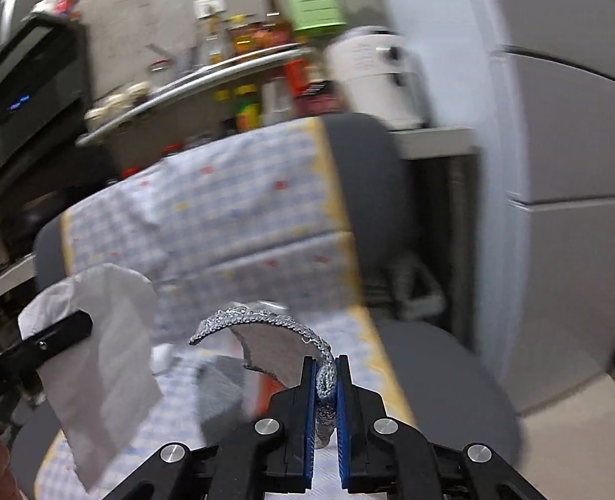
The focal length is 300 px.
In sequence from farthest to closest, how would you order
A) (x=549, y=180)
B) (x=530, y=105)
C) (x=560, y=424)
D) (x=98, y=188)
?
(x=98, y=188), (x=560, y=424), (x=549, y=180), (x=530, y=105)

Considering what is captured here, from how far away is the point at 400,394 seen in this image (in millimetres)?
320

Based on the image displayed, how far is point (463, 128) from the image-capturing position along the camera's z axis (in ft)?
1.638

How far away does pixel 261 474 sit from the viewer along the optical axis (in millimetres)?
59

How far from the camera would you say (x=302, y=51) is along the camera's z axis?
0.636 meters

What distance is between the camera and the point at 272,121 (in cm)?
78.5

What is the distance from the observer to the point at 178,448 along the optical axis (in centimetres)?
6.0

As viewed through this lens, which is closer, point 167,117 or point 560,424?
point 560,424

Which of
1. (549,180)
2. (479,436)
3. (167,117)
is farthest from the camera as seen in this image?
(167,117)

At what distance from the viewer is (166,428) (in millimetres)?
331

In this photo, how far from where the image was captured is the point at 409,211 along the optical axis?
1.542ft

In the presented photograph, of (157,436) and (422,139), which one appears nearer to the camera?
(157,436)

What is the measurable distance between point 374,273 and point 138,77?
1.010 metres

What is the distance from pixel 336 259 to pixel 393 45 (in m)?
0.560

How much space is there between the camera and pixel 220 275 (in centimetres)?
48.6

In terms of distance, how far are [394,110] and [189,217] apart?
1.682 ft

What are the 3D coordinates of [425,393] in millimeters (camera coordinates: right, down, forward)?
(138, 165, 308)

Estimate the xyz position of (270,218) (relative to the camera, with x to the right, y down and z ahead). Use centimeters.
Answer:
(-5.7, -5.0, 47.8)

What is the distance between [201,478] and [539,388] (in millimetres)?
857

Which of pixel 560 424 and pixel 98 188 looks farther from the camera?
pixel 98 188

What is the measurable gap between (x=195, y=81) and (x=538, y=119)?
832 mm

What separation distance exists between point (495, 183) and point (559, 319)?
1.092 feet

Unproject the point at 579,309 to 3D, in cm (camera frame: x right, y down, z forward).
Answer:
(61.8, 11.0, 47.7)
